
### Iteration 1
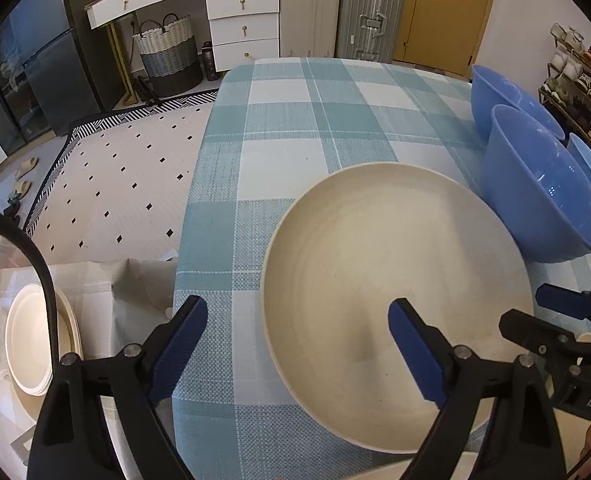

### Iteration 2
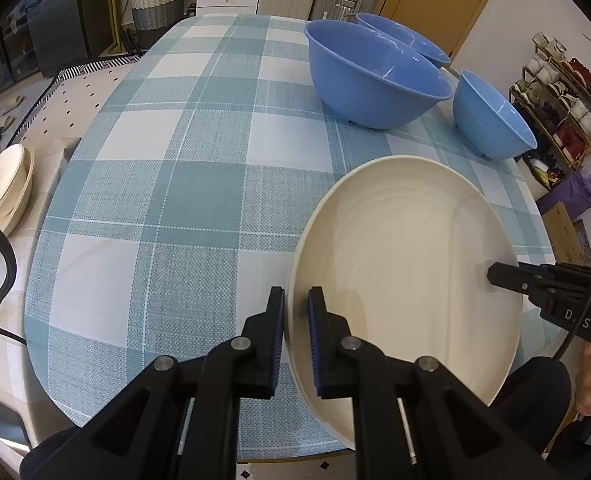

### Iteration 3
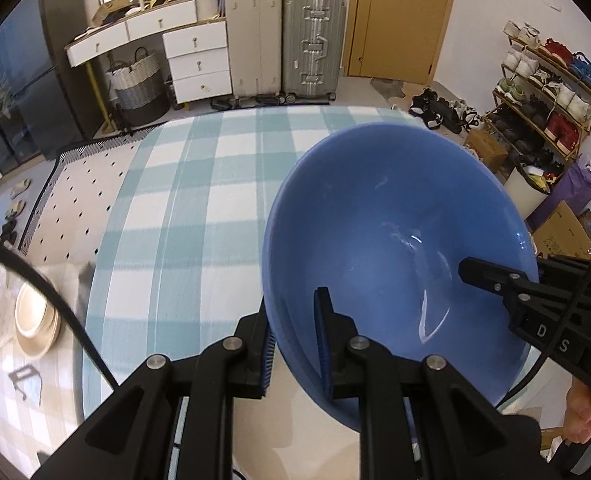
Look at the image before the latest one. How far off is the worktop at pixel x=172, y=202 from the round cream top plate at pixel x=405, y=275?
Roughly 7.9in.
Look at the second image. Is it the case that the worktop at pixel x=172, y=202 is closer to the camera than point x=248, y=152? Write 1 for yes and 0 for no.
1
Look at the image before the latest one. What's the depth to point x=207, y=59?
Roughly 12.1in.
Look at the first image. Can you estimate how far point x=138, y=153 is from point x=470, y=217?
I get 52.1in.
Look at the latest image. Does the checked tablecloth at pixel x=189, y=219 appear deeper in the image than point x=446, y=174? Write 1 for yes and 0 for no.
1
